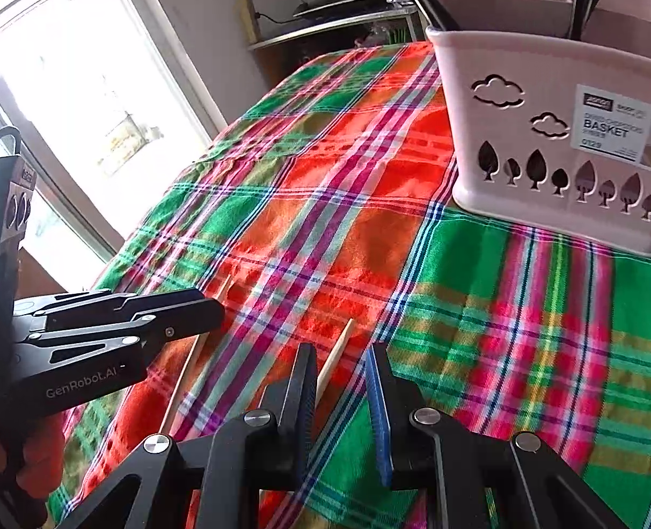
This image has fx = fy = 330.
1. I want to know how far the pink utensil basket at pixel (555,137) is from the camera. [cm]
12.0 centimetres
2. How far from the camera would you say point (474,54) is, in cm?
11.4 centimetres
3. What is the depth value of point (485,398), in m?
0.119 metres
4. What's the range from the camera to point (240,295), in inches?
8.1 inches
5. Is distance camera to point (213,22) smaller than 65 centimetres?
No
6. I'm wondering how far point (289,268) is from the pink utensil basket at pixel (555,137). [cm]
16.7 centimetres
